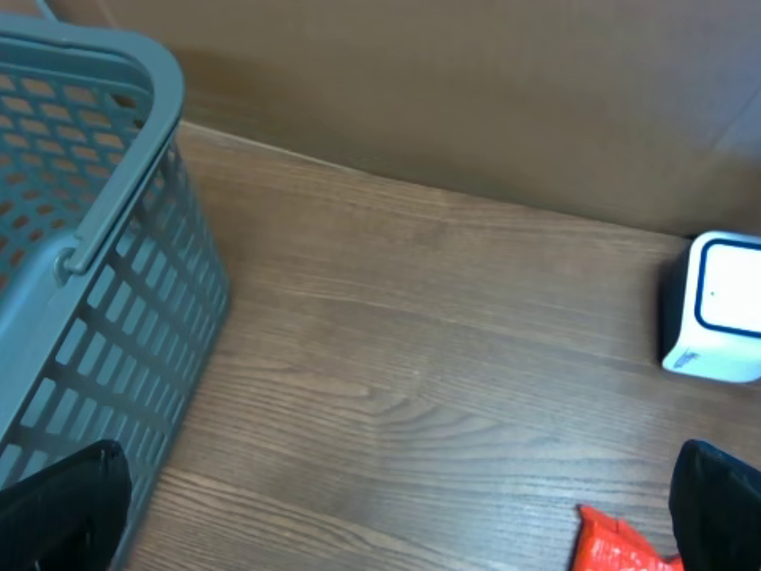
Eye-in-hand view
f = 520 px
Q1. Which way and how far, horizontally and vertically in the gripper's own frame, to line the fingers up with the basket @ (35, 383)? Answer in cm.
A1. Left by 18 cm, down by 8 cm

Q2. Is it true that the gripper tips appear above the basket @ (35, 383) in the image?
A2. No

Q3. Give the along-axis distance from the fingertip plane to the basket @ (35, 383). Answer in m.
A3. 0.14 m

